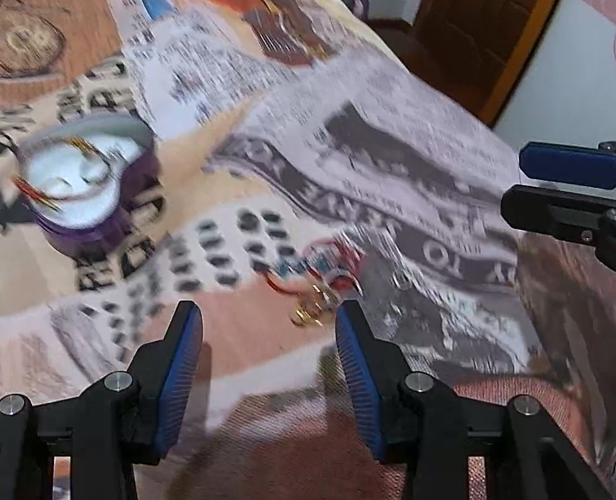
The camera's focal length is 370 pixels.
> Estimate depth: point x=165, y=160. Use inches. Tell me briefly.
Maybe 9.9 inches.
> Identify whichever of the newsprint-patterned blanket at x=391, y=142 and point x=66, y=20 lies farther from the camera. Answer in a sentence.
Point x=66, y=20 is the farther one.
> Tell me how far into the scene the purple heart-shaped box sits, measured from the camera. Use inches. Answer in a sentence.
That's 7.8 inches.
> For this image, determine the depth of point x=457, y=375. Use inches. Tell me briefly.
Roughly 5.8 inches from the viewpoint.
